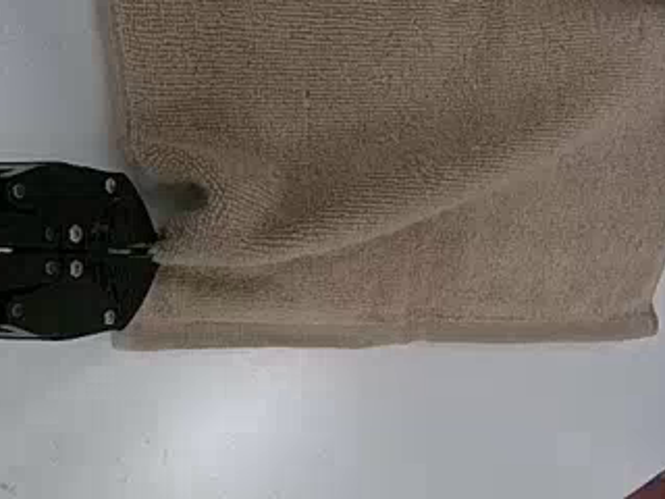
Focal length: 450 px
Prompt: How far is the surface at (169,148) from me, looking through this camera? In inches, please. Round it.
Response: approximately 8 in

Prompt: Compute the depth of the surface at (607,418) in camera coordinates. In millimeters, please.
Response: approximately 320 mm

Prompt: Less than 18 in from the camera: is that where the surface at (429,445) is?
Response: yes

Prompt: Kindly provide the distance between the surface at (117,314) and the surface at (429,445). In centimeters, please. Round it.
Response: approximately 21 cm

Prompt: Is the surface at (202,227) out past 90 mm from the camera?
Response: yes

